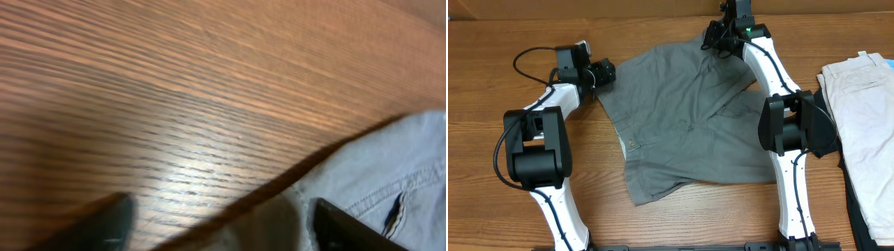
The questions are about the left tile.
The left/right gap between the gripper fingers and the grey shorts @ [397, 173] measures 129 millimetres to the right.
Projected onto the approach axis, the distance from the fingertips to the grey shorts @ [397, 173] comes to 63 millimetres.
